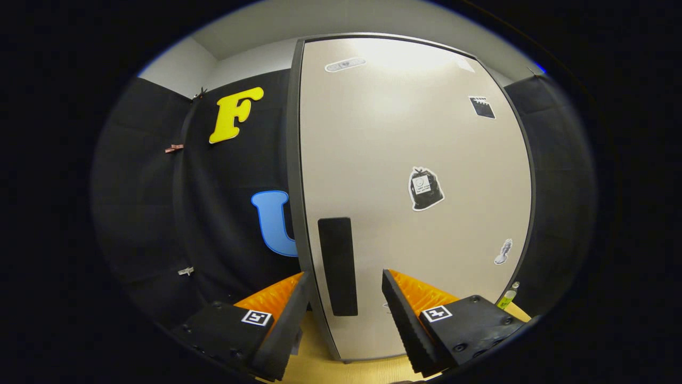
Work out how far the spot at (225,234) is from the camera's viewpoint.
22 inches.
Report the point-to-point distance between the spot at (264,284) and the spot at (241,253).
7 inches.
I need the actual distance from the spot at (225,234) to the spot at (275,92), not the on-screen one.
27 inches.
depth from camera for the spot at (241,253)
23 inches.
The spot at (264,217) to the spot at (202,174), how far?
14 inches.
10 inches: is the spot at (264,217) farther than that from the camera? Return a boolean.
True
